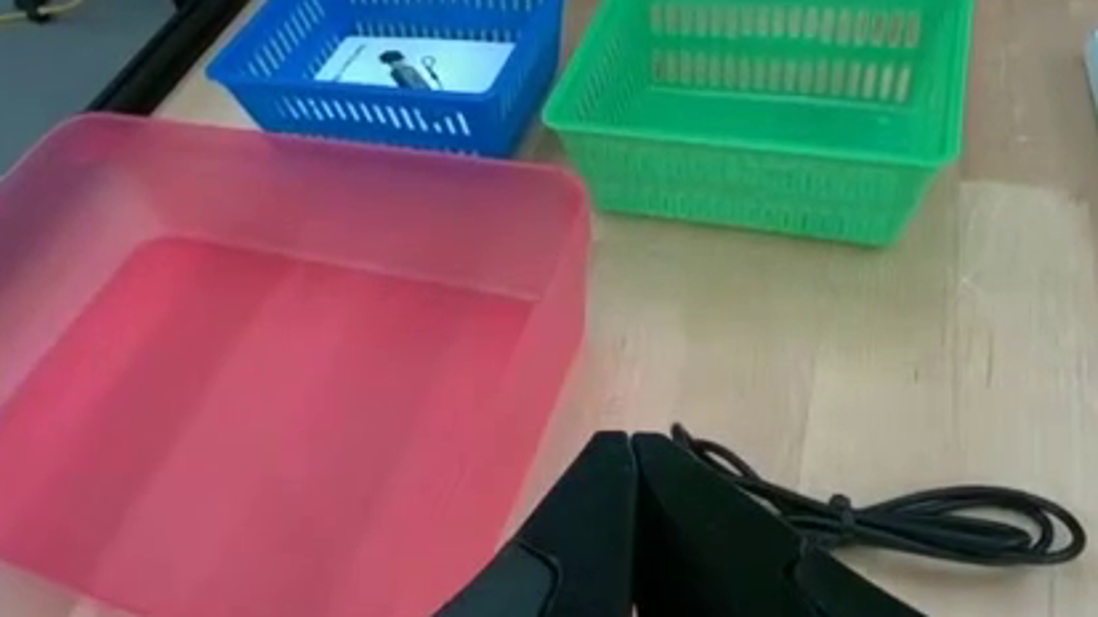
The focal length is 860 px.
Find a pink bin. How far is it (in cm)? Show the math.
Position in the image: (192, 389)
Edge pixels: (135, 612), (194, 126)
Apparent span = √((194 − 135)² + (612 − 126)²) = 490 px
Physical span ≈ 20.0 cm
Distance = focal length × physical span ÷ apparent span = 860 × 20.0 ÷ 490 = 35.1 cm
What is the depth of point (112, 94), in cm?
48.6
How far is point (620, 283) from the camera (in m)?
0.36
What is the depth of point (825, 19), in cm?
37.9
